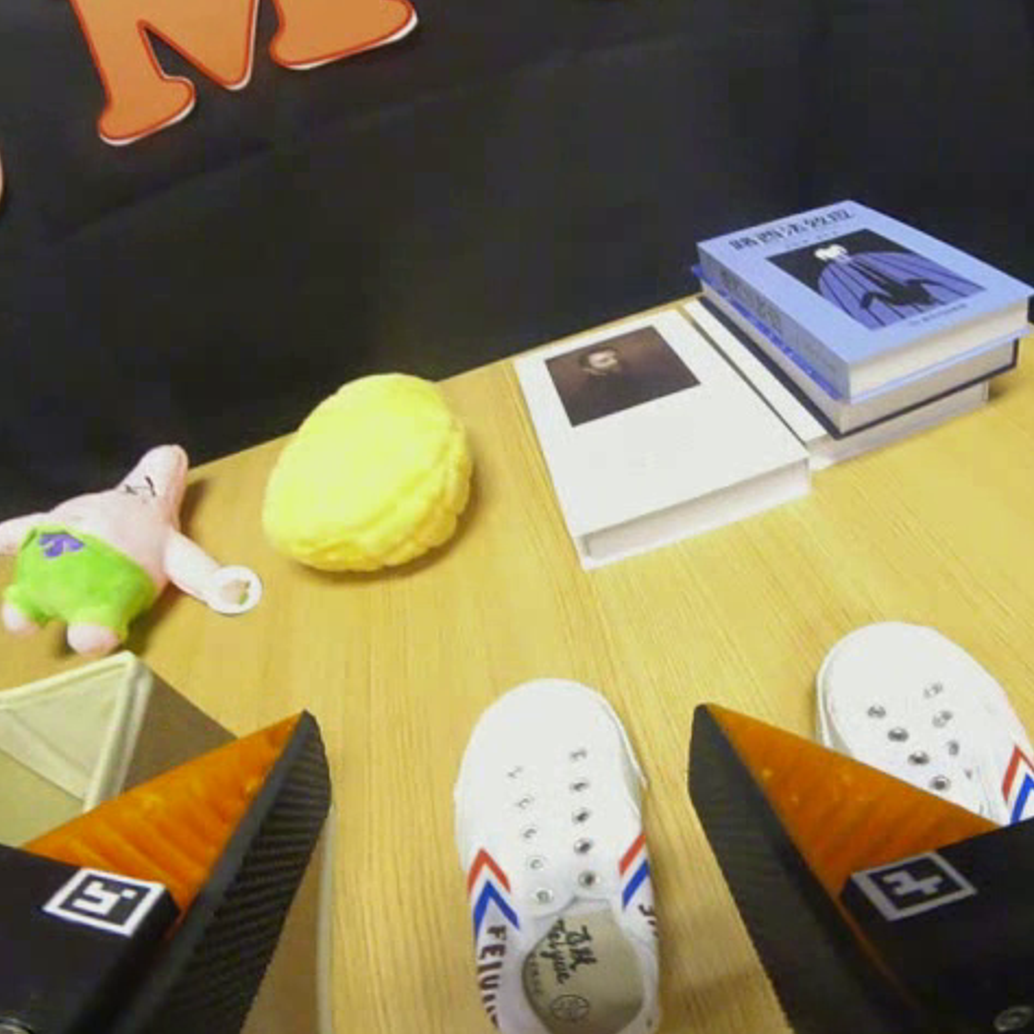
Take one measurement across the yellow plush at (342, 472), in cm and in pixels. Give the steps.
True size ≈ 13.1 cm
Opposite edges: (273, 472), (470, 472)
Apparent size = 470 - 273 = 197 px
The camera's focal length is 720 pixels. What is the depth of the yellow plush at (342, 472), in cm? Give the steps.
Depth = focal length * true size / apparent size = 720 * 13.1 / 197 = 47.9 cm
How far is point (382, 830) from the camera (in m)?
0.304
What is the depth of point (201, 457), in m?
0.868
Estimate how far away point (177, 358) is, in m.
0.793
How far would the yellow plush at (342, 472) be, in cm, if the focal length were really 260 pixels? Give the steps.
Depth = focal length * true size / apparent size = 260 * 13.1 / 197 = 17.3 cm
